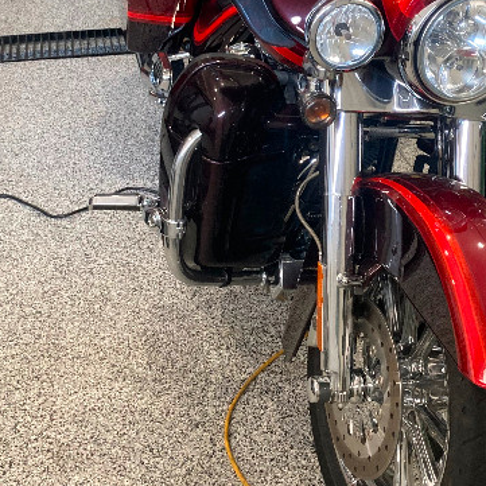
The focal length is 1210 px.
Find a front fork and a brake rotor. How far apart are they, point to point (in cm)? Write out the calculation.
Front fork: at (343, 234), depth: about 189.6 cm
Brake rotor: at (369, 400), depth: about 201.4 cm
Offset in the image plane: about 29.0 cm
Depth offset = 201.4 - 189.6 = 11.8 cm
Total distance = sqrt(offset in the image plane^2 + depth offset^2) = sqrt(29.0^2 + 11.8^2) = 31.3 cm
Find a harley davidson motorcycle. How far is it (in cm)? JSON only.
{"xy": [370, 73], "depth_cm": 186.4}
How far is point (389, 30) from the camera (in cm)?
181.3
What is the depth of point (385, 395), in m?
1.964
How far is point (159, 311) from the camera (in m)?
2.596
